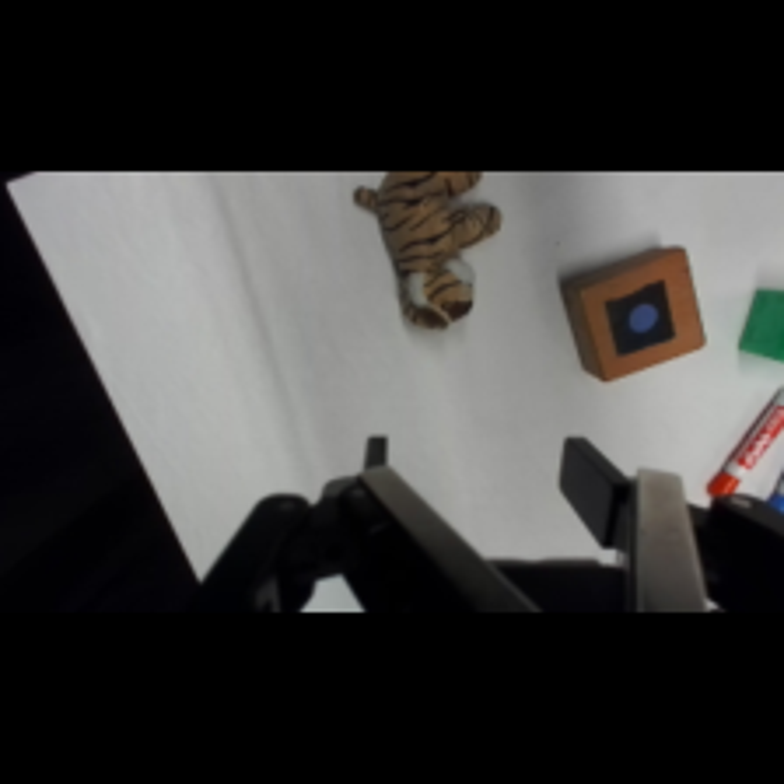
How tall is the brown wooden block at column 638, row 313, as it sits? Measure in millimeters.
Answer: about 37 mm
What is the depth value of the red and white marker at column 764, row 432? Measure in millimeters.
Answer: about 399 mm
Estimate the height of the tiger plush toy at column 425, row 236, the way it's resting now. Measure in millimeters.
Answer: about 57 mm
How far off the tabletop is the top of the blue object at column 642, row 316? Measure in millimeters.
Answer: about 36 mm
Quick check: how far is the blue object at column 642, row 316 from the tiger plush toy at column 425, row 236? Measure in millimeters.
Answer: about 192 mm
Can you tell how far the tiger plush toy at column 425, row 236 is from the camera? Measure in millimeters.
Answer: about 317 mm
